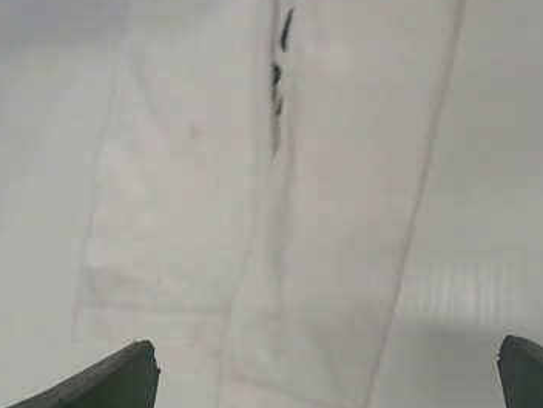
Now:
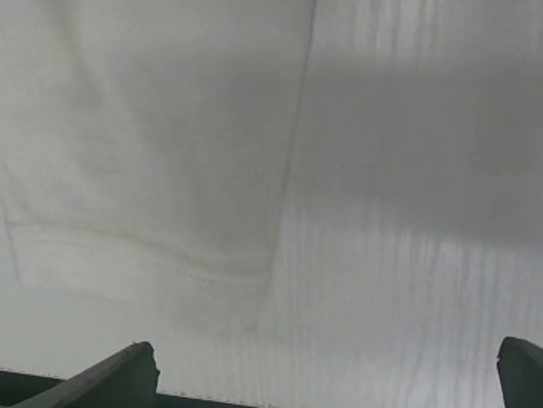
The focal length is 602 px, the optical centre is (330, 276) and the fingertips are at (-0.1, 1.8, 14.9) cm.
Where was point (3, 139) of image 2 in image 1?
[231, 334]
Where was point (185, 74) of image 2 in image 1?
[332, 309]
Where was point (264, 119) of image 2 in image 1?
[369, 333]
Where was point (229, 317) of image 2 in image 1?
out of view
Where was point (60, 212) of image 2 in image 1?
[252, 376]
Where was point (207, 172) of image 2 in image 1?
[336, 357]
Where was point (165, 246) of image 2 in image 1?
[307, 397]
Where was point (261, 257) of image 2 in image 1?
[359, 404]
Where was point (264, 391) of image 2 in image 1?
out of view
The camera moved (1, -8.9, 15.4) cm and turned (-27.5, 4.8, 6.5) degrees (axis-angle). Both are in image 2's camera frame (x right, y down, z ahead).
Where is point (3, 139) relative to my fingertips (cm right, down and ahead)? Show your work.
Same point in image 1: (231, 334)
Lens distortion: small
Without the rotation = (231, 334) rotated by (27.5, -4.8, -6.5) degrees = (159, 47)
Shift in x = 159 − 3 = 156 px
Pixels from centre = 159 − 330 = -171 px
Depth = (focal length × move right − pixels from centre × move ahead) / shift = (602 × 1 − (-171) × 15.4) / 156 = (602 − (-2633.4)) / 156 = 3235.4 / 156 = 20.7 cm
Right of the camera = (x − centre x) × depth / focal length = (3 − 330) × 20.7 / 602 = -11.2 cm
Down from the camera = (y − centre y) × depth / focal length = (139 − 276) × 20.7 / 602 = -4.7 cm
Offset = (right, down, depth) − fingertips = (-11.2, -4.7, 20.7) − (-0.1, 1.8, 14.9) = (-11.1, -6.5, 5.8) cm
Between the fingers? no
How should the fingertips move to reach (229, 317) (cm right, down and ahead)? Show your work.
Same point in image 1: out of view, so can't triangulate
Depth ≈ 22.3 cm
Right of the camera = (x − centre x) × depth / focal length = (229 − 330) × 22.3 / 602 = -3.7 cm
Down from the camera = (y − centre y) × depth / focal length = (317 − 276) × 22.3 / 602 = 1.5 cm
Offset = (right, down, depth) − fingertips = (-3.7, 1.5, 22.3) − (-0.1, 1.8, 14.9) = (-3.6, -0.3, 7.4) cm
Between the fingers? no
